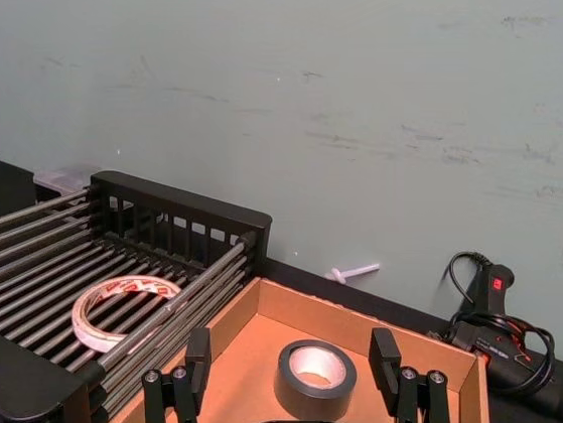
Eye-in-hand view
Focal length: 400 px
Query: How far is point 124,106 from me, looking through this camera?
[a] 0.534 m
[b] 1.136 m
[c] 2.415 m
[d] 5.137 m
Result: a
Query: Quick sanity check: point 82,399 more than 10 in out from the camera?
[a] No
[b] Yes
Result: a
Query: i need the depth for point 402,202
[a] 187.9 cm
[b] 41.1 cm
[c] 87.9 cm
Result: b
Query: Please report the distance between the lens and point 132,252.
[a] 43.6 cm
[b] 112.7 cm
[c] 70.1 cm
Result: a
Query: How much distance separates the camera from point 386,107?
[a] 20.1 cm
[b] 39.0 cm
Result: b
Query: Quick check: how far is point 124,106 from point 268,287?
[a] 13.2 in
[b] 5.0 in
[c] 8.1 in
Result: a
